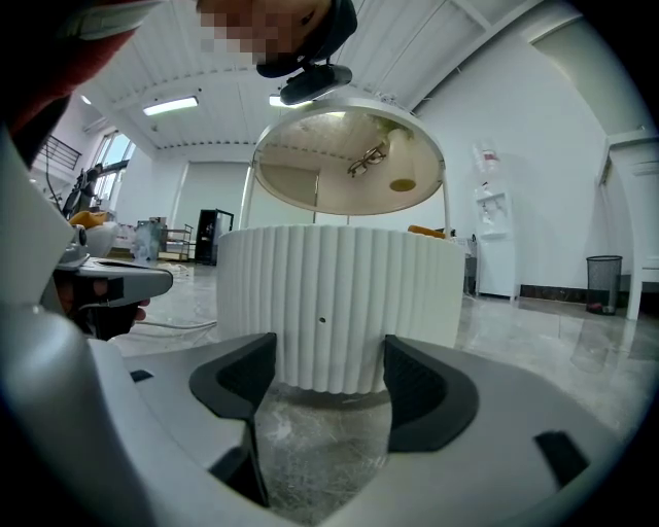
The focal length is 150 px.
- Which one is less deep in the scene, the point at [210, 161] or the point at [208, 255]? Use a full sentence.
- Of the point at [210, 161] and the point at [208, 255], the lower depth value goes to the point at [208, 255].
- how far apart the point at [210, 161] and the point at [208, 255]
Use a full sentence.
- Between the point at [210, 161] and the point at [208, 255], the distance is 2.56 meters.
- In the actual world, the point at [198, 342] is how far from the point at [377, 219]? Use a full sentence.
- A straight line from the point at [198, 342] to the point at [377, 219] would be 3.16 meters long.
